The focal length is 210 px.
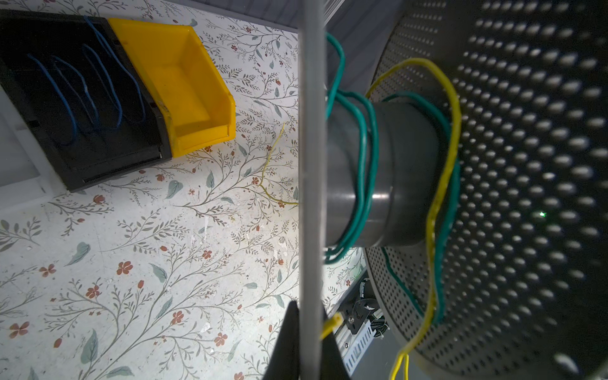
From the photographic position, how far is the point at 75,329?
0.802ft

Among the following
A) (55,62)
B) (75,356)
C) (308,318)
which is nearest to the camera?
(308,318)

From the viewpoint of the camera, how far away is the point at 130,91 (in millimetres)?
302

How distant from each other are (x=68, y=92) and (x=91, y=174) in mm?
131

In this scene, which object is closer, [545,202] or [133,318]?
[545,202]

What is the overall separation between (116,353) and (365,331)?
48.7 centimetres

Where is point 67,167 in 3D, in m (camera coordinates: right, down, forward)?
(-0.266, -0.024, 0.240)

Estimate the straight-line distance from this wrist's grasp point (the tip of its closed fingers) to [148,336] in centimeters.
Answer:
30.6

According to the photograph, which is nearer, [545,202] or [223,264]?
[545,202]

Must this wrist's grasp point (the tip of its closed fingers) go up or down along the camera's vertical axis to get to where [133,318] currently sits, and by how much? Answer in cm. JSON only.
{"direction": "down", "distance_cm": 10.5}

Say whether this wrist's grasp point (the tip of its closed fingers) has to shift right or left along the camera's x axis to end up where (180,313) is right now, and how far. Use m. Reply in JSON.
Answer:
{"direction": "left", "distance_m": 0.178}

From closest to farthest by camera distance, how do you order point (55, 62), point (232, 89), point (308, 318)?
1. point (308, 318)
2. point (55, 62)
3. point (232, 89)

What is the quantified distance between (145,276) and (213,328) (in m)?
0.123

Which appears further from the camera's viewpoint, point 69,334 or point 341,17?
point 341,17

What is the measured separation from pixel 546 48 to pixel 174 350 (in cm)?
42.3

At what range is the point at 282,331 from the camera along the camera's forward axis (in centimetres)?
7.5

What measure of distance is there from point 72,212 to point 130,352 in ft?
0.591

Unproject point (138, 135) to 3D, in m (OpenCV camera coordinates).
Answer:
(-0.261, -0.081, 0.335)

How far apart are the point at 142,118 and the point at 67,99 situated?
0.091 meters

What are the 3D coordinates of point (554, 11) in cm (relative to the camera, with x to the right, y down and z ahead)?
(8.7, -5.8, 7.4)

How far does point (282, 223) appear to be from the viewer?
46.3cm

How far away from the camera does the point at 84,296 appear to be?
25.6 centimetres

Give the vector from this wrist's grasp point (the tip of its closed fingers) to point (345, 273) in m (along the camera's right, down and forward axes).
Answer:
(0.103, 0.143, 0.441)

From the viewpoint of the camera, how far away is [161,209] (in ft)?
1.084

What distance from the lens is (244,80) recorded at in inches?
20.07

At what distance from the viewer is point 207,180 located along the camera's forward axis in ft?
1.273

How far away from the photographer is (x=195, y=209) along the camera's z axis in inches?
14.23
